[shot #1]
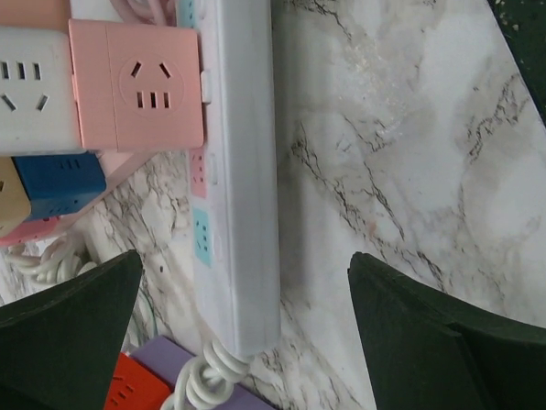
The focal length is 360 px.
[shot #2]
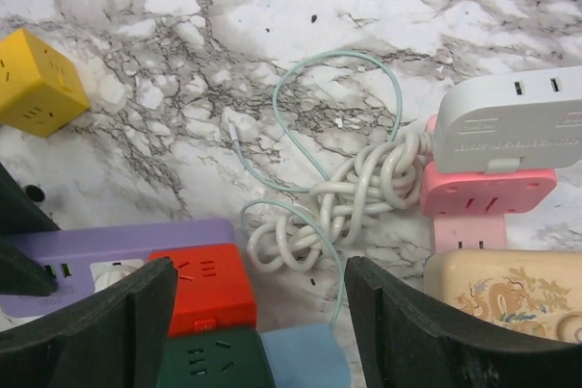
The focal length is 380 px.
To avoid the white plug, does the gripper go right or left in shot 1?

Right

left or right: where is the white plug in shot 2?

Right

